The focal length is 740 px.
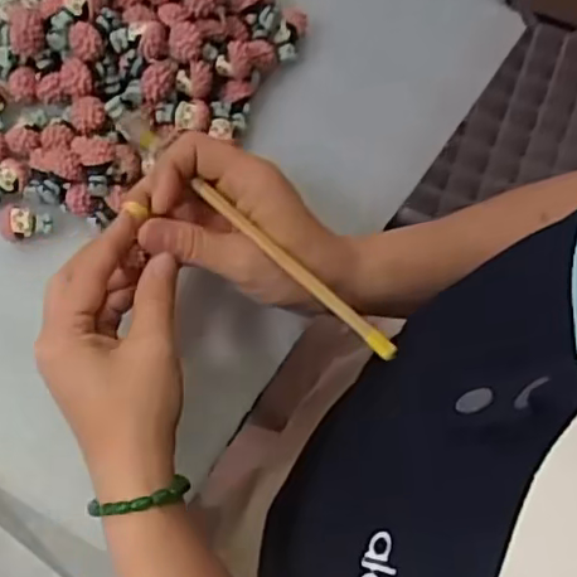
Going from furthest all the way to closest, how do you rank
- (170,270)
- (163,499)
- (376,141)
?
(376,141)
(170,270)
(163,499)

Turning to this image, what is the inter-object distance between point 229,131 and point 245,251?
10.9cm

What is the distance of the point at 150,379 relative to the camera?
12.36 inches

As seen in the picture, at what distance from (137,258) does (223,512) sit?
0.278 m

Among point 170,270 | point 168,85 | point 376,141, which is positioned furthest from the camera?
point 376,141

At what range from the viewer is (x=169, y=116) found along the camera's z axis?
0.440 m

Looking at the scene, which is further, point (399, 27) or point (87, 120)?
point (399, 27)

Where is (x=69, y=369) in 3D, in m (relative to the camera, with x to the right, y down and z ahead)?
(-0.097, 0.035, 0.314)

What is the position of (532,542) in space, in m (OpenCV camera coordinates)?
(0.067, 0.071, 0.207)

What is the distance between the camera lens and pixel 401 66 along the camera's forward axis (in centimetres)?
50.1

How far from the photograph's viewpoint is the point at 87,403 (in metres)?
0.310

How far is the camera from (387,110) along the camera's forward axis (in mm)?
488

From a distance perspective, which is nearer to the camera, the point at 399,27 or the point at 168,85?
the point at 168,85

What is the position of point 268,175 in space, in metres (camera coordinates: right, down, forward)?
(-0.012, -0.054, 0.379)

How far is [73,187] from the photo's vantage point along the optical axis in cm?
42.2

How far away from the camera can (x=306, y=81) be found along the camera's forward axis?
0.483 meters

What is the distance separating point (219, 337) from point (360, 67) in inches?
7.61

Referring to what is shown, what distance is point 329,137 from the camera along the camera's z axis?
47.3 cm

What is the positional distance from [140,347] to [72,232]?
0.134 metres

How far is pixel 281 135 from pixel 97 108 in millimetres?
109

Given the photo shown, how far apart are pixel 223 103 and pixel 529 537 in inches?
12.54

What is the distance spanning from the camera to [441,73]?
50.5 cm

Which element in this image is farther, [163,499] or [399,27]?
[399,27]
